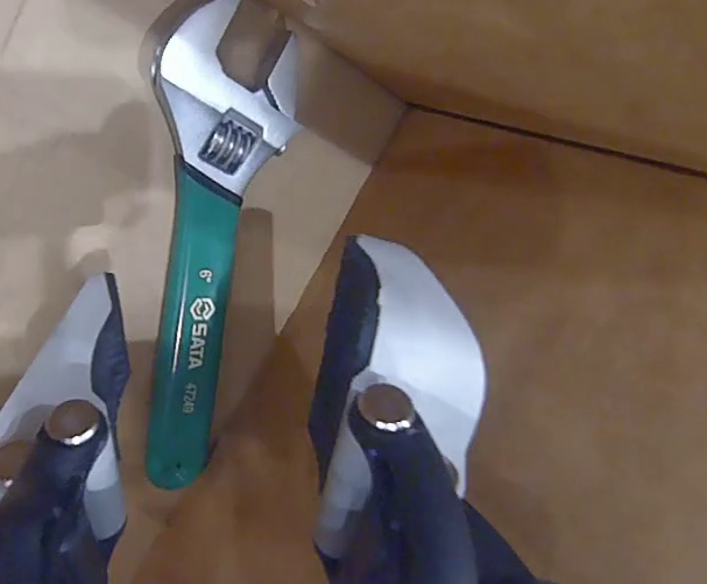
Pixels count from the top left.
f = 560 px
Query: Say which is more distant from the camera: point <146, 564> or the green-handled adjustable wrench at <206, 239>. Tell me briefly.
Result: That would be point <146, 564>.
Query: Please report the distance between the lens and point <287, 486>. Tell me briefly.
Result: About 16.5 centimeters.
Query: Which is at less depth: point <354, 218> or point <485, 58>? Tell me briefly.
Result: Point <485, 58> is nearer.
Query: So how far away from us is point <548, 69> in this picture? Tell me briefly.
Result: It's 9.5 centimeters away.
Query: depth from camera for point <228, 526>
Tell me briefly.
Result: That's 17.6 centimeters.
Query: How far does the camera sit from point <688, 525>? Tell me briefly.
Result: 9.4 centimeters or so.
Query: Calculate the distance from the green-handled adjustable wrench at <206, 239> to point <228, 526>. Tell me briefly.
Result: Best guess: 9.3 centimeters.
Query: I'm wondering how far point <548, 69> is from point <146, 564>. Tell me briefly.
Result: 20.8 centimeters
